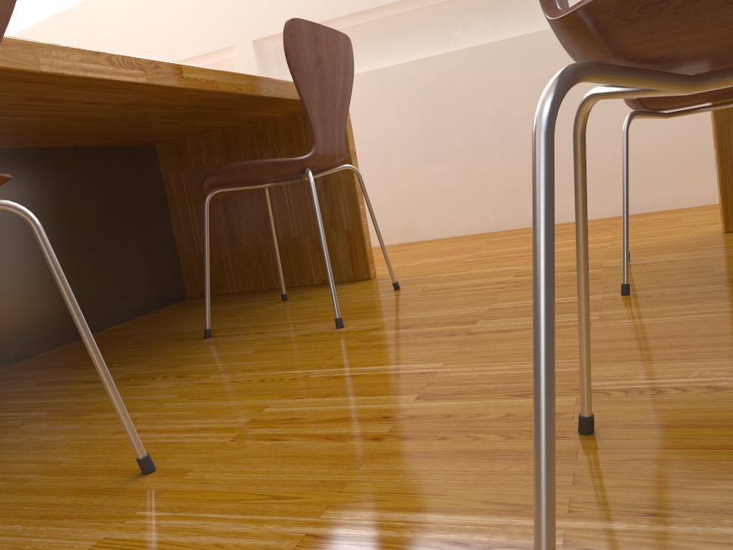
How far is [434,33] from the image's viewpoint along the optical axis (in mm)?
3100

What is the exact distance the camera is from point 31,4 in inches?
148

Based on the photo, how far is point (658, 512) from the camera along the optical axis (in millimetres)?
578

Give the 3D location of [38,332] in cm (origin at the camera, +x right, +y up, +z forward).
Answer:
(-89, -16, 183)

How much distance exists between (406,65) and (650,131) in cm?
105

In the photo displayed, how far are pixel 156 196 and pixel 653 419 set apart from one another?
1.95 metres

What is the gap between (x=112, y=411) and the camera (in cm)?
116

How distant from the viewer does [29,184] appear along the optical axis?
185 cm

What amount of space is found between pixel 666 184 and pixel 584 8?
257cm

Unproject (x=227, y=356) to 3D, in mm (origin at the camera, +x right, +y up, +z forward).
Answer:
(-294, -172, 1423)

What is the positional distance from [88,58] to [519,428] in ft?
2.93

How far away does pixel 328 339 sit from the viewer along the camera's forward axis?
1.42 m

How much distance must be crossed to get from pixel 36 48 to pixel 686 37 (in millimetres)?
957

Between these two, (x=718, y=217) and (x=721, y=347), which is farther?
(x=718, y=217)

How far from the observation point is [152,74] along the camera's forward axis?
125 cm

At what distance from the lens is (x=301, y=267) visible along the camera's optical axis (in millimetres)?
2251

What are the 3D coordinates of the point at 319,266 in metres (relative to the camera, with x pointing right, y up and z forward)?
(-0.16, 0.03, 2.22)

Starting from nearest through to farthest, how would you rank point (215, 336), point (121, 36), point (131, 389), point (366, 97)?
1. point (131, 389)
2. point (215, 336)
3. point (366, 97)
4. point (121, 36)

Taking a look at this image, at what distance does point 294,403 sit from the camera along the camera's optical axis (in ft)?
3.39

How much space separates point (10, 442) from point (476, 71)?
7.70ft

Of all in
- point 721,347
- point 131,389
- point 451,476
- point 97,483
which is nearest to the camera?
point 451,476

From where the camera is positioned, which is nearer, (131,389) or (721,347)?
(721,347)
